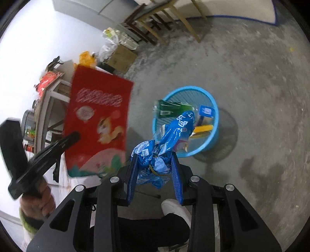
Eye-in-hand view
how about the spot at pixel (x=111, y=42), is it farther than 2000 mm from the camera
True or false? False
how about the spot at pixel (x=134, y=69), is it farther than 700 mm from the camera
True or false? True
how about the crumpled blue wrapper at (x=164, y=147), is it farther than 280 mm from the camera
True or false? False
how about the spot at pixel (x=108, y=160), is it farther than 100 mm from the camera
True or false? True
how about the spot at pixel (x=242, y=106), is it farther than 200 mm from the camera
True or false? True
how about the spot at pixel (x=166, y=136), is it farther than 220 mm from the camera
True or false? False
